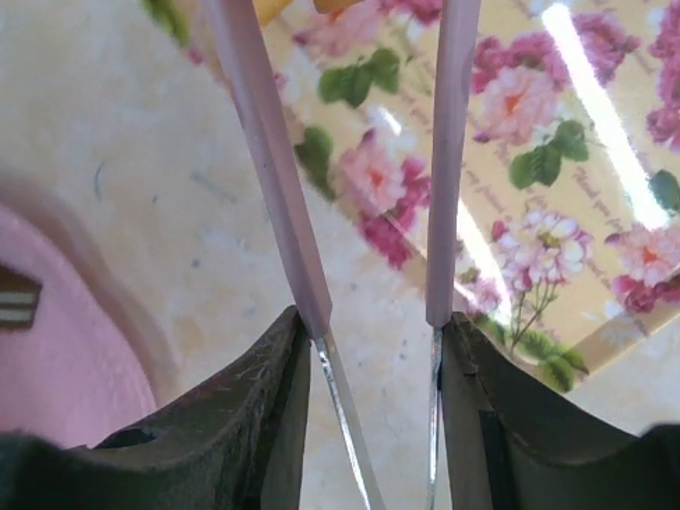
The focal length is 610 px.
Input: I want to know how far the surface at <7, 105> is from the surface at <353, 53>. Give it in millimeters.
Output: 161 mm
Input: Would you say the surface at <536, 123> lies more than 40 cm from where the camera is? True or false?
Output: false
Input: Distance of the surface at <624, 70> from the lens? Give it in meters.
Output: 0.231 m
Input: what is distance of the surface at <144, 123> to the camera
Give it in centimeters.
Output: 27.8 cm
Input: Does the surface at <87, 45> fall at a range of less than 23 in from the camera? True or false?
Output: true
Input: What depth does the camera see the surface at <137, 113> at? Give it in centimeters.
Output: 27.7 cm
